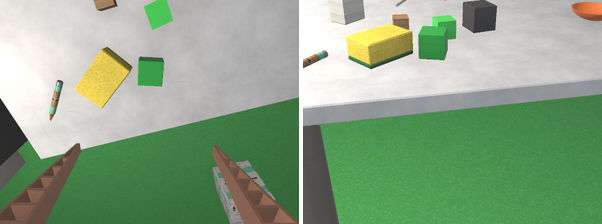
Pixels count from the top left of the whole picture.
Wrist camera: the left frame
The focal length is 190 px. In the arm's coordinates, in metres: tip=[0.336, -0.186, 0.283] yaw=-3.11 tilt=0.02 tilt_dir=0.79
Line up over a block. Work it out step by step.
Block: pixel (150, 71)
Where the gripper would land: (149, 80)
Error right in the image ≈ 0.001 m
Error up in the image ≈ 0.015 m
Image right, in the arm's axes = (cos(yaw), sin(yaw)) = (cos(-3.11), sin(-3.11)) = (-1.000, -0.032)
Image up, in the arm's axes = (-sin(yaw), cos(yaw)) = (0.032, -1.000)
Move = error right × image right + error up × image up = 0.001 × (-1.000, -0.032) + 0.015 × (0.032, -1.000) = (-0.001, -0.015) m
New position = tip + move = (0.336, -0.186) + (-0.001, -0.015) = (0.335, -0.201) m
Distance to move = √((-0.001)² + (-0.015)²) = 0.015 m
Lined up already (within 0.02 m)? 0.015 < 0.02, so yes
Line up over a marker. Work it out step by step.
Marker: pixel (55, 99)
Where the gripper would land: (149, 80)
Error right in the image ≈ -0.188 m
Error up in the image ≈ -0.051 m
Image right, in the arm's axes = (cos(yaw), sin(yaw)) = (cos(-3.11), sin(-3.11)) = (-1.000, -0.032)
Image up, in the arm's axes = (-sin(yaw), cos(yaw)) = (0.032, -1.000)
Move = error right × image right + error up × image up = -0.188 × (-1.000, -0.032) + (-0.051) × (0.032, -1.000) = (0.186, 0.057) m
New position = tip + move = (0.336, -0.186) + (0.186, 0.057) = (0.522, -0.129) m
Distance to move = √(0.186² + 0.057²) = 0.195 m
Lined up already (within 0.02 m)? 0.195 ≥ 0.02, so no
